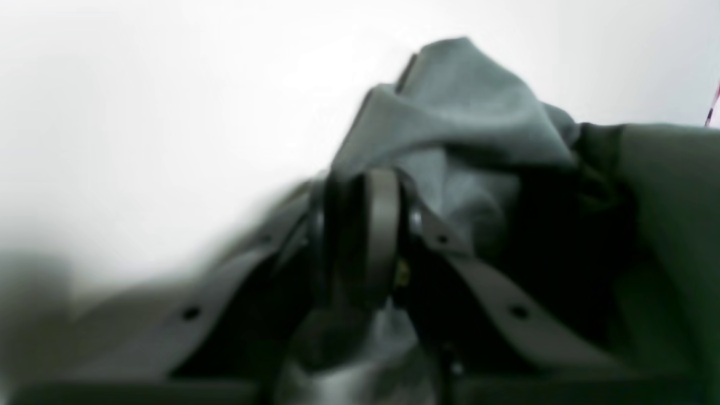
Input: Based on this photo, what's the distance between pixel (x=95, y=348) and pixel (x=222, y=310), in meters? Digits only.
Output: 0.063
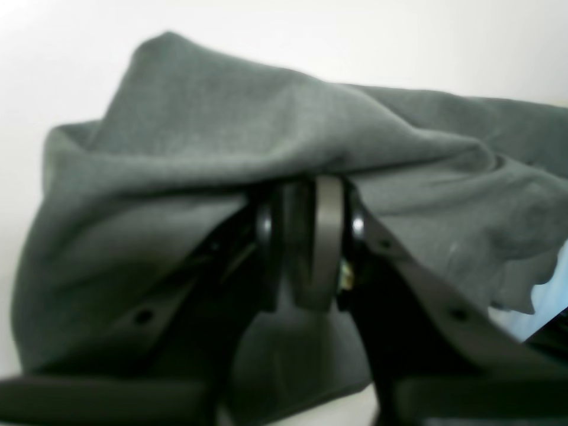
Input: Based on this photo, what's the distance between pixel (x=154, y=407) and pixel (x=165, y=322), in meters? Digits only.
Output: 0.023
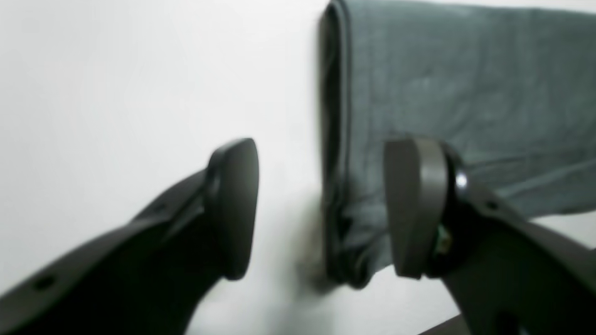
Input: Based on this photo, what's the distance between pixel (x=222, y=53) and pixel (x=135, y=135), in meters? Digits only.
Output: 0.045
